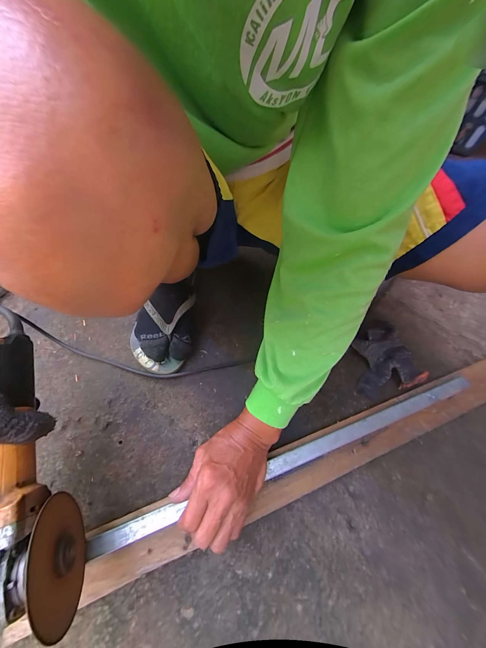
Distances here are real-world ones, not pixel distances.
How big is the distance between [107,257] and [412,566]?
461 mm

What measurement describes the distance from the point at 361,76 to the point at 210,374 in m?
0.384

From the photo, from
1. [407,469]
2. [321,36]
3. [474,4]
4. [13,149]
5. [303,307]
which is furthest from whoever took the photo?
[407,469]

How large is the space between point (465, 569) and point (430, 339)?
35.7 cm

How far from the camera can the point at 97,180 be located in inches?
3.04

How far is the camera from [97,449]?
1.108 ft

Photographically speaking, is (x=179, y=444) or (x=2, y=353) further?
(x=179, y=444)

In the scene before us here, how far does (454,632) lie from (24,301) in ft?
2.653

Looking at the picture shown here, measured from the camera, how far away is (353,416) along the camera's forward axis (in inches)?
14.61

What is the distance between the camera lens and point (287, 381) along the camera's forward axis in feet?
0.858

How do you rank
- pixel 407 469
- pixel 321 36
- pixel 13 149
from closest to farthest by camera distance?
pixel 13 149 < pixel 321 36 < pixel 407 469

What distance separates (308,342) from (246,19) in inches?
9.31

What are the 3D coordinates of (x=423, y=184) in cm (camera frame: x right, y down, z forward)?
(13.7, -10.6, 17.7)

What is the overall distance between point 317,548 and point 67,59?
0.444m

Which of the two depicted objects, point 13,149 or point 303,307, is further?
point 303,307

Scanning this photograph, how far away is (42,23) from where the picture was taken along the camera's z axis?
6.3 centimetres

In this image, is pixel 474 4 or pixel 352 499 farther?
pixel 352 499

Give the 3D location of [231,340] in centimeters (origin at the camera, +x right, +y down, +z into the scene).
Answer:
(-2.2, 3.2, 45.0)

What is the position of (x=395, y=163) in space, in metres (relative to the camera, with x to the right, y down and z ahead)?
(0.110, -0.116, 0.169)

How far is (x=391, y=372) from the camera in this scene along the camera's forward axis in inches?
15.81

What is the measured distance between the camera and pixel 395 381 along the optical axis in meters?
0.404

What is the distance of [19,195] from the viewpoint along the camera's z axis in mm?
71

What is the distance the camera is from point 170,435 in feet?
1.159
